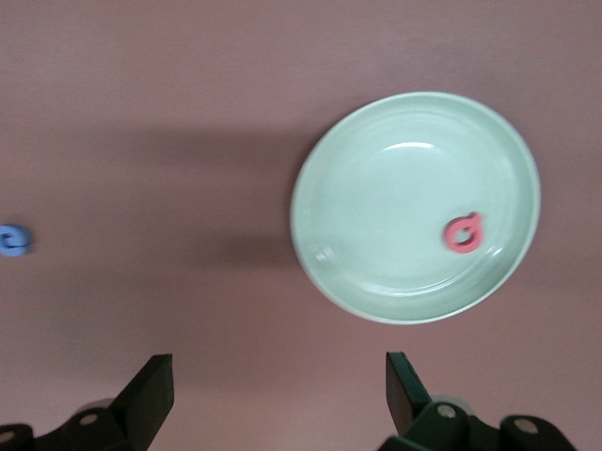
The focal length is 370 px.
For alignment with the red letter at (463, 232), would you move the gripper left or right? Right
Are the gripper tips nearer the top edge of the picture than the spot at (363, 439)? Yes
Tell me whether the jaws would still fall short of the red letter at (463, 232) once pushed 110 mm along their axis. Yes
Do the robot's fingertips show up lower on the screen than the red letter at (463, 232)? Yes
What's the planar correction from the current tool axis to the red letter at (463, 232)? 153 mm to the right and 37 mm up
